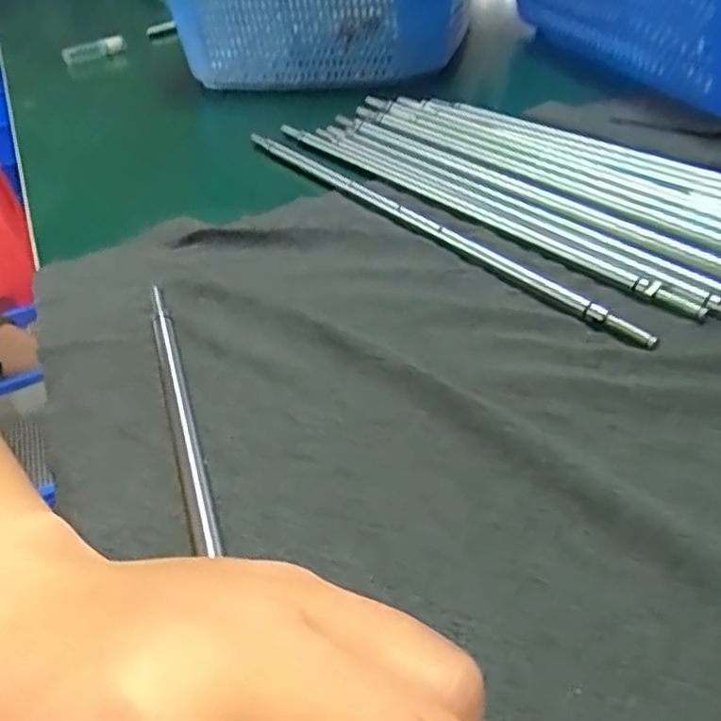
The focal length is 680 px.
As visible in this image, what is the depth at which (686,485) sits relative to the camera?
0.184 m

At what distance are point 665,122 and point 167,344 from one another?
305 mm

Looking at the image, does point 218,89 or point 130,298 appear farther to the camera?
point 218,89

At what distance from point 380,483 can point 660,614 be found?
0.252 feet

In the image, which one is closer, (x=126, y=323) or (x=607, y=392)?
(x=607, y=392)

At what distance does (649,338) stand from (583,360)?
0.078 ft

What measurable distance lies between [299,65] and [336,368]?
12.01 inches

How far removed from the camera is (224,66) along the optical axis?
0.466m

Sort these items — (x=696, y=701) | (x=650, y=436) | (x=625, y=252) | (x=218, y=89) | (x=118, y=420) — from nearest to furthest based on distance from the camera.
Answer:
(x=696, y=701) < (x=650, y=436) < (x=118, y=420) < (x=625, y=252) < (x=218, y=89)

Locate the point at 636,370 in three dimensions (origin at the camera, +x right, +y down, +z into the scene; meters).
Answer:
(0.090, 0.003, 0.221)

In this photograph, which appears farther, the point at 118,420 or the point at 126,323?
the point at 126,323

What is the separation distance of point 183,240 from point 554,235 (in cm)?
16.7

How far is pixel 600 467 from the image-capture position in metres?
0.189

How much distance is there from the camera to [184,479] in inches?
7.80

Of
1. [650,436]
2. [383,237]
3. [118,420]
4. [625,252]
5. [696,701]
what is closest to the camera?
[696,701]

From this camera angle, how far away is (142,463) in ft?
0.695

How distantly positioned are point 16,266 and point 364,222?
1.242m

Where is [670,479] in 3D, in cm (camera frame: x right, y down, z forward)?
(8.4, 3.3, 18.6)

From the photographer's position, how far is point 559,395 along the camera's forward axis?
8.49 inches

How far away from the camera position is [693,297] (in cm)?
24.5

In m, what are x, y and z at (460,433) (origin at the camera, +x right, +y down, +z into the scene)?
(0.030, 0.022, 0.205)

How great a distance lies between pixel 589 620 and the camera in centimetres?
15.7

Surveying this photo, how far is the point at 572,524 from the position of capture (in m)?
0.176
